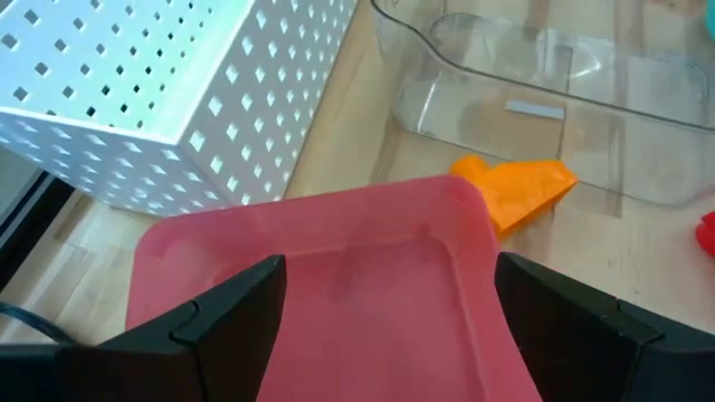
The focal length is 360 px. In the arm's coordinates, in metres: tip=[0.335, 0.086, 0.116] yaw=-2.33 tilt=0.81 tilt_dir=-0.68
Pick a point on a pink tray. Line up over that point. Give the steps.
Pink tray: pixel (396, 336)
Spot straight below the gripper: (395, 326)
Error right in the image ≈ 0.001 m
Error up in the image ≈ -0.006 m
Image right, in the arm's axes = (cos(yaw), sin(yaw)) = (cos(-2.33), sin(-2.33)) = (-0.688, -0.725)
Image up, in the arm's axes = (-sin(yaw), cos(yaw)) = (0.725, -0.688)
Move = error right × image right + error up × image up = 0.001 × (-0.688, -0.725) + (-0.006) × (0.725, -0.688) = (-0.005, 0.003) m
Target = tip + move = (0.335, 0.086) + (-0.005, 0.003) = (0.330, 0.089) m
Length of the move = √((-0.005)² + 0.003²) = 0.006 m
Already lined up (within 0.02 m)? 0.006 < 0.02, so yes
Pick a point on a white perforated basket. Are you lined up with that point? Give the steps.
White perforated basket: pixel (162, 89)
Spot straight below the gripper: (395, 326)
Error right in the image ≈ -0.194 m
Error up in the image ≈ 0.198 m
Image right, in the arm's axes = (cos(yaw), sin(yaw)) = (cos(-2.33), sin(-2.33)) = (-0.688, -0.725)
Image up, in the arm's axes = (-sin(yaw), cos(yaw)) = (0.725, -0.688)
Move = error right × image right + error up × image up = -0.194 × (-0.688, -0.725) + 0.198 × (0.725, -0.688) = (0.277, 0.004) m
Target = tip + move = (0.335, 0.086) + (0.277, 0.004) = (0.612, 0.090) m
Length of the move = √(0.277² + 0.004²) = 0.277 m
Lined up (within 0.02 m)? 0.277 ≥ 0.02, so no
